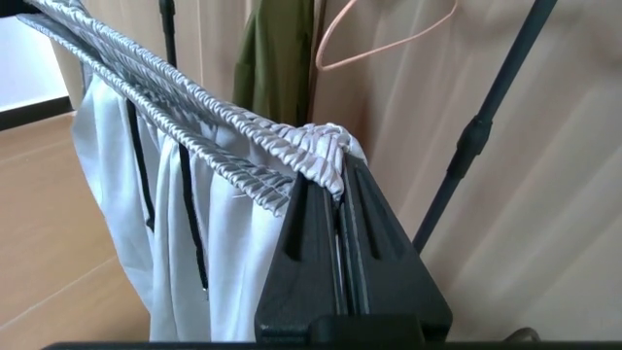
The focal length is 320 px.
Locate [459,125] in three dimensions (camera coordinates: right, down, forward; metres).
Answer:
(0.297, -0.104, 0.639)

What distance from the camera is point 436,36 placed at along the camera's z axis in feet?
1.896

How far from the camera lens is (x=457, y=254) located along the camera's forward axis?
80.6 cm

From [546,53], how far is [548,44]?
0.015 m

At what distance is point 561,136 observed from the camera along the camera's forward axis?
566 mm

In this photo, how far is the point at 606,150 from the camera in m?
0.547

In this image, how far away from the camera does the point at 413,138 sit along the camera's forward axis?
2.299ft

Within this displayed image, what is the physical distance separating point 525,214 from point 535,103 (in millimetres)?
243

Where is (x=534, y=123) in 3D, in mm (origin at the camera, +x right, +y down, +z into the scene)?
(403, -98, 575)

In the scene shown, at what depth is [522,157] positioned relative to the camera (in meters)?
0.614

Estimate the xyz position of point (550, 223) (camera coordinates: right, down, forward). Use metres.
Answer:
(0.494, 0.094, 0.656)

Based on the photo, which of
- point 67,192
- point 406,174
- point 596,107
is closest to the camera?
point 596,107

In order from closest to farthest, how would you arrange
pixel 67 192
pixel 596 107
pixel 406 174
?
pixel 596 107 → pixel 406 174 → pixel 67 192

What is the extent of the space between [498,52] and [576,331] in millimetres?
599

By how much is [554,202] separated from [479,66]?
0.315m

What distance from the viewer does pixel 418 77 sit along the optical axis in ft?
2.068

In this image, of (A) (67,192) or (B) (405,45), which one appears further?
(A) (67,192)

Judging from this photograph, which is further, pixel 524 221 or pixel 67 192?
pixel 67 192

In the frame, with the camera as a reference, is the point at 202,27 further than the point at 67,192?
No

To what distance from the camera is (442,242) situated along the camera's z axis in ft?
2.658

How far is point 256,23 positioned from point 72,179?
1.382 metres

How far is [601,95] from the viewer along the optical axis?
51.1 centimetres

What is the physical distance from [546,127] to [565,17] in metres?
0.181
